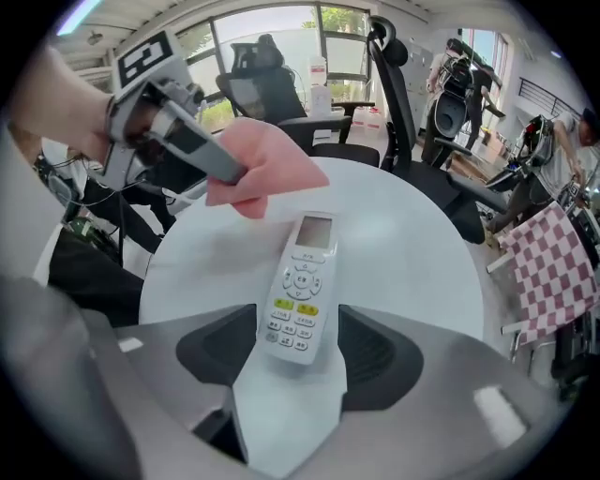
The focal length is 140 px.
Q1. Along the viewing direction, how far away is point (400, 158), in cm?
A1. 43.6 centimetres.

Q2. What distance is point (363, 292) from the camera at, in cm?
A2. 12.6 centimetres.

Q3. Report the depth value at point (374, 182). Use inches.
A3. 8.4 inches.

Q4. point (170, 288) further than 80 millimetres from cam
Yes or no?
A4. Yes.

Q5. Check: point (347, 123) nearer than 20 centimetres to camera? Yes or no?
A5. No.

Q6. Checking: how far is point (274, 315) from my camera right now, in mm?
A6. 90 millimetres.

